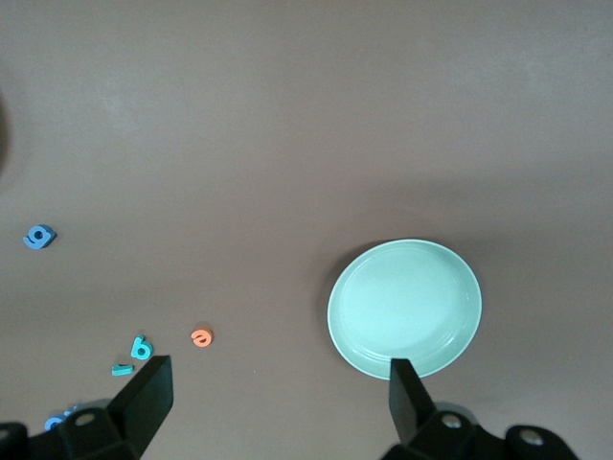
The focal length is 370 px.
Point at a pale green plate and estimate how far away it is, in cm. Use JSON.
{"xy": [405, 301], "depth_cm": 49.1}
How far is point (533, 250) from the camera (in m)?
0.481
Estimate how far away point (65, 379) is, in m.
0.515
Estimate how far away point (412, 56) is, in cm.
41.9
